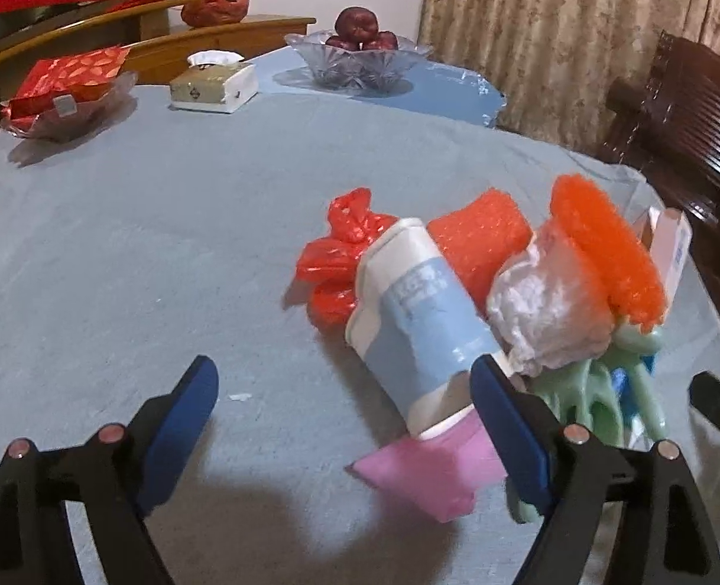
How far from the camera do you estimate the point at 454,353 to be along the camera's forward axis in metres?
0.13

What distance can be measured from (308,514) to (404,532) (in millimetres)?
43

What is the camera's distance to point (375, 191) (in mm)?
324

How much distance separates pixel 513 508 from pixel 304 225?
243 mm

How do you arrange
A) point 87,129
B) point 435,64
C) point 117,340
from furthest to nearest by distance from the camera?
point 435,64 → point 87,129 → point 117,340

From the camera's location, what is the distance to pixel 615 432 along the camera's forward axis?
0.13 meters

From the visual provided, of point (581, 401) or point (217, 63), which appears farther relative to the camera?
point (217, 63)

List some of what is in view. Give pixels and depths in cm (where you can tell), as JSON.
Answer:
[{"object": "red plastic bag", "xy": [343, 258], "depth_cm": 19.9}, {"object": "green glove", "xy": [603, 400], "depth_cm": 13.8}, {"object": "dish", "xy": [65, 98], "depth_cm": 31.1}, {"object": "blue-and-white paper cup", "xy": [420, 335], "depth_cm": 13.6}, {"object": "glass fruit bowl", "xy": [361, 57]}, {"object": "pink scrap", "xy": [426, 471], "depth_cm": 13.4}]

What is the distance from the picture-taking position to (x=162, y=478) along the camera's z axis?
6.9 cm

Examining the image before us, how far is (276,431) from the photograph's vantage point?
0.17m

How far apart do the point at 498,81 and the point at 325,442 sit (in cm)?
237.7

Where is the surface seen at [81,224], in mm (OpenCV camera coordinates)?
(-259, -59, 262)

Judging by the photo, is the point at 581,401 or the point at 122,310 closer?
the point at 581,401

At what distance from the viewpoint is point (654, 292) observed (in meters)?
0.10

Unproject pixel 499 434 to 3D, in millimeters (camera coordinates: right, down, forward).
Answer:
(39, 40, 91)

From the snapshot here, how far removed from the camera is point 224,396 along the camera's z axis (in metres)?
0.18

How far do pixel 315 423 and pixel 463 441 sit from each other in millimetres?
73

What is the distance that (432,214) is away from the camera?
0.30 metres
